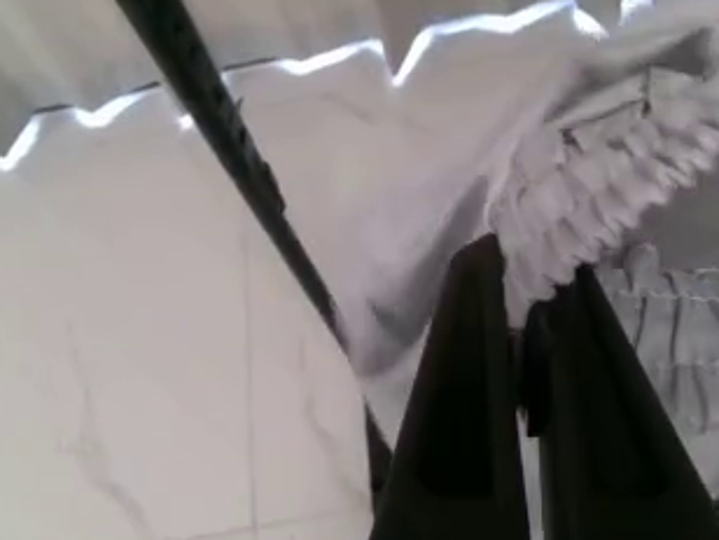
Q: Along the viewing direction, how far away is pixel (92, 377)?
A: 1262 millimeters.
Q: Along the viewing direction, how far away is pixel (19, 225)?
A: 1452 millimeters.
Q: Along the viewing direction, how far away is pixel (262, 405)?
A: 1171 millimeters.
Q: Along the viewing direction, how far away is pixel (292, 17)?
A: 1417 millimeters.
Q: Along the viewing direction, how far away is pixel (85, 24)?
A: 1372 millimeters.
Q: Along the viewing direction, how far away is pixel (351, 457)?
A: 1099 millimeters.
